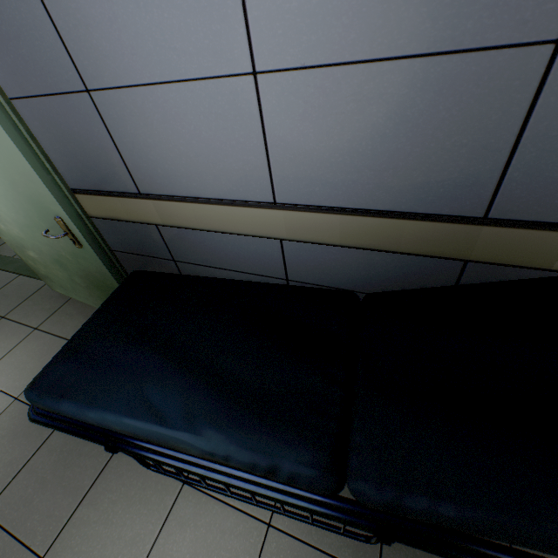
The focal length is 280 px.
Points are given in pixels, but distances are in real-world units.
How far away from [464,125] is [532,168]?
25cm

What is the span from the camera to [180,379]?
3.44ft

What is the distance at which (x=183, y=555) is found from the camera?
1.30 m

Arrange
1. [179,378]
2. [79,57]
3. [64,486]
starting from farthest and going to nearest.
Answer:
[64,486]
[79,57]
[179,378]

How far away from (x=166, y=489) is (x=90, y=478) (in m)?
0.47

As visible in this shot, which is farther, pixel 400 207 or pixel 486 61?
pixel 400 207

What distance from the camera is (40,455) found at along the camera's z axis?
171cm

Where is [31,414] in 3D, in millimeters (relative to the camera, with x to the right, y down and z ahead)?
(-1066, 585, 1203)

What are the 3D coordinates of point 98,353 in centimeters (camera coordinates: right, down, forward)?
(-77, 32, 119)

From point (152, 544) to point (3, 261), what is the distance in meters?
3.74

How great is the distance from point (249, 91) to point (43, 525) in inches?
90.6

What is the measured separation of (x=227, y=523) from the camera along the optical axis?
1.36m

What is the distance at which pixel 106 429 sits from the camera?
104 centimetres

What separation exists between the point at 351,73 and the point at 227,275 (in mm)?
1245

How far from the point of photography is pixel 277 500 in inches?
35.0

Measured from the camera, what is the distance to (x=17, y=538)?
1430 mm

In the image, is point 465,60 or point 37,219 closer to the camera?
point 465,60

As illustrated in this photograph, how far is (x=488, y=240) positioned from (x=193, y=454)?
4.13 feet

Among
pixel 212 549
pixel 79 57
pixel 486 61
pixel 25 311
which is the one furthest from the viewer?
pixel 25 311

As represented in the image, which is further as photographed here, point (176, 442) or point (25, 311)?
point (25, 311)

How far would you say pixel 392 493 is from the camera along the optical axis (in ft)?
2.31

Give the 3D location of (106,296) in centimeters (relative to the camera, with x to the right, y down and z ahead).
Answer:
(-137, 14, 221)

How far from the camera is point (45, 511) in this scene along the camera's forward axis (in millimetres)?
1498
